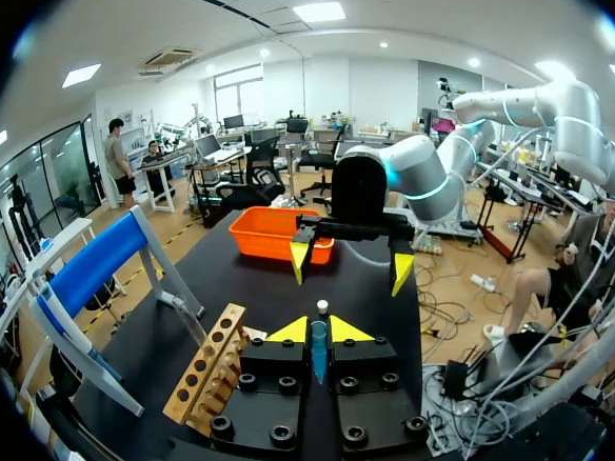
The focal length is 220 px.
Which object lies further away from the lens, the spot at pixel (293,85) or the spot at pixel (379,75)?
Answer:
the spot at pixel (293,85)
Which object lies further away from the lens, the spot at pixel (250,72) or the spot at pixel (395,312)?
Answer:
the spot at pixel (250,72)
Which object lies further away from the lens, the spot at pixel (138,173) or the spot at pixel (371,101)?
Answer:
the spot at pixel (371,101)
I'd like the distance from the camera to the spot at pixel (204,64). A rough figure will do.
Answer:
3.4 m
